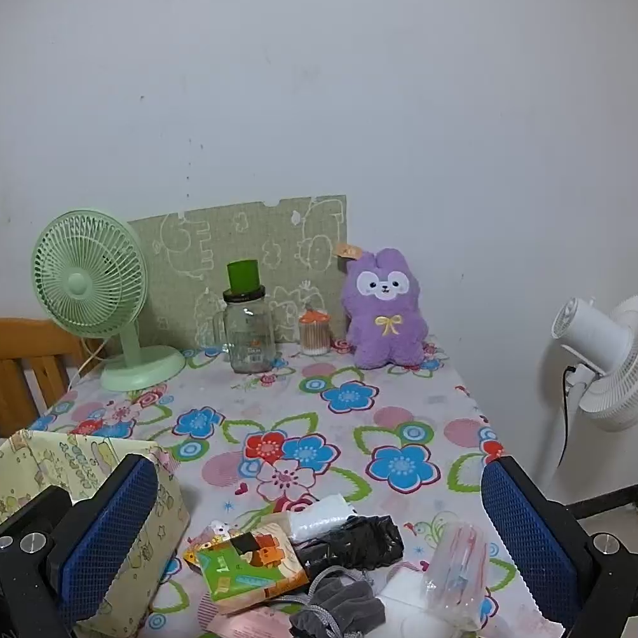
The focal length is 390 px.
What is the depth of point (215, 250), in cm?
74.2
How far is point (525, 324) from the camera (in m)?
0.782
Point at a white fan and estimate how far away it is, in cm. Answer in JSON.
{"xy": [626, 351], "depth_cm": 57.6}
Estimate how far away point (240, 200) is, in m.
0.705
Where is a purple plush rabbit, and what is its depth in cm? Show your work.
Location: (379, 291)
Edge pixels: (348, 314), (418, 304)
Span in the image = sqrt((418 - 348)^2 + (314 - 304)^2) = 71 px
Real span: about 12.4 cm
Distance = focal length * real span / span in the image = 390 * 12.4 / 71 = 68.1 cm
